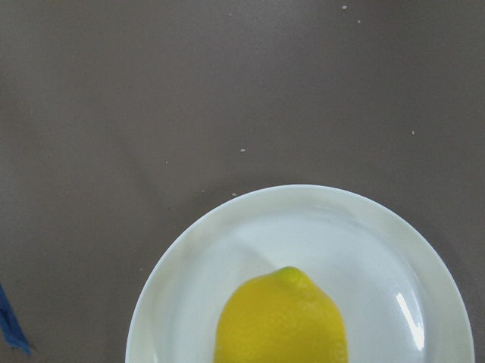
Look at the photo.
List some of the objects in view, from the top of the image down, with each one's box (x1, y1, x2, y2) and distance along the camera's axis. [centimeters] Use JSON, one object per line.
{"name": "white plate", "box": [126, 185, 474, 363], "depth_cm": 19.5}
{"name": "blue tape", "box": [0, 284, 31, 355], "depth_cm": 19.3}

